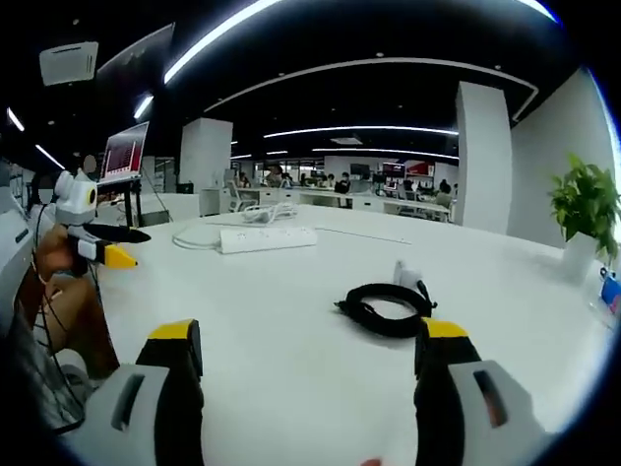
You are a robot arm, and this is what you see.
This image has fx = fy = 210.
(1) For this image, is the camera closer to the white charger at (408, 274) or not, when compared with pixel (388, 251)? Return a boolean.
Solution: true
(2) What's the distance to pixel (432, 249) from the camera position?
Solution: 48.0 cm
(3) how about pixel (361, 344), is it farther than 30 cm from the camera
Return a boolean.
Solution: false
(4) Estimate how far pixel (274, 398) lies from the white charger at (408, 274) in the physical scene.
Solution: 23.2 cm
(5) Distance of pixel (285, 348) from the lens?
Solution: 16.6 cm
